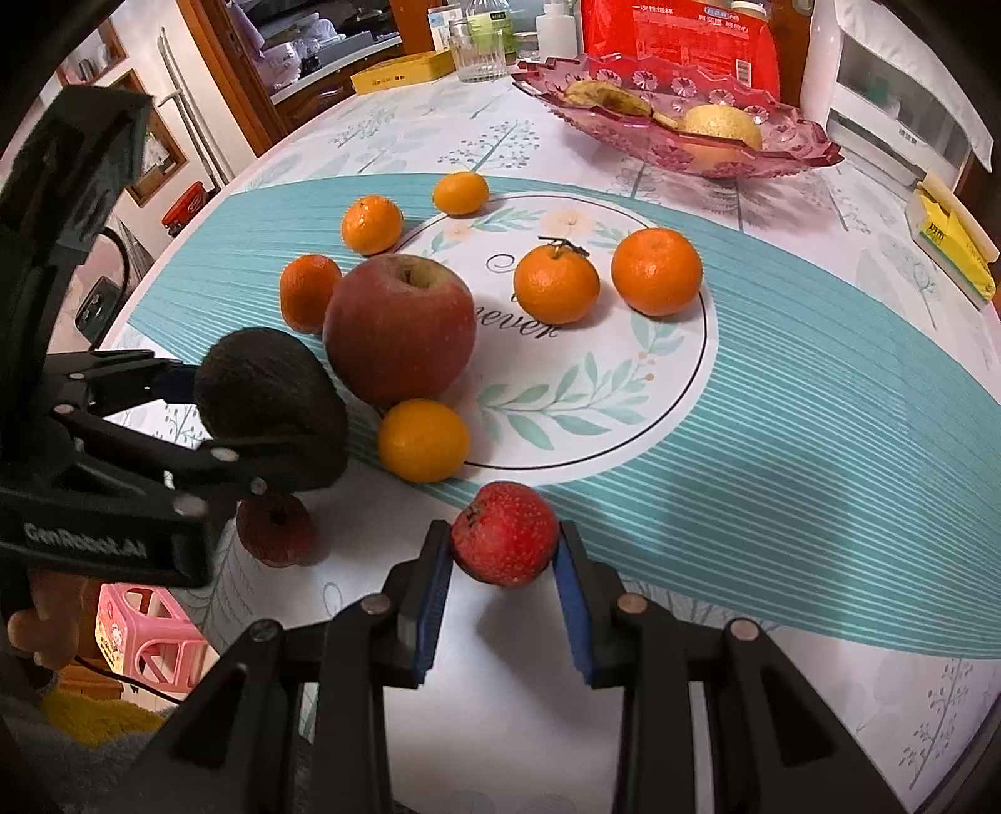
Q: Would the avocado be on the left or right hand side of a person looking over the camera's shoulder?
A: left
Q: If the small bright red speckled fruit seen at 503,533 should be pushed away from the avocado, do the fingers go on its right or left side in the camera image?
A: left
